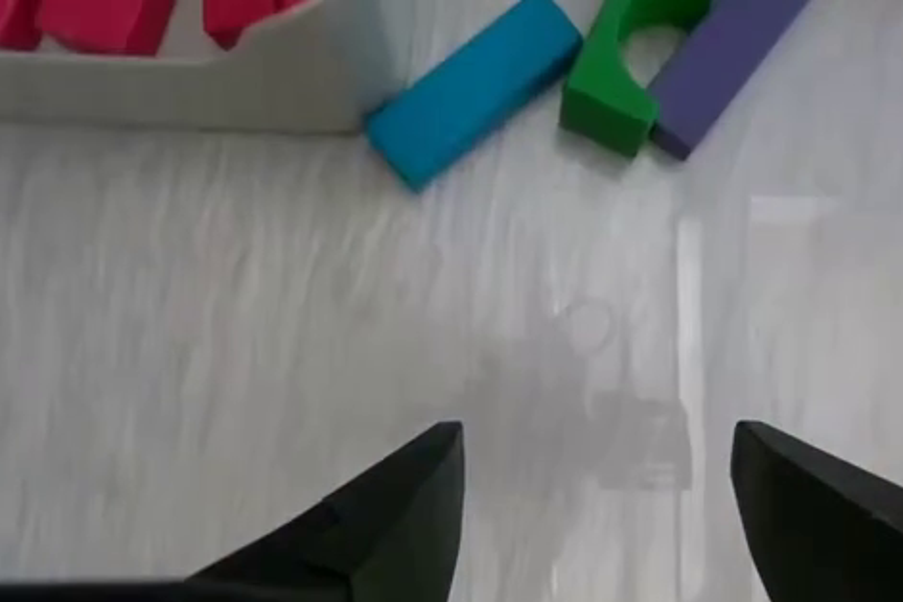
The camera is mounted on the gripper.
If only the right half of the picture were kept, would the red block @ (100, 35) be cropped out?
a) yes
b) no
a) yes

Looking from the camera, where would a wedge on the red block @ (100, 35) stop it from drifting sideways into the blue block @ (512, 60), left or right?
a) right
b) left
a) right

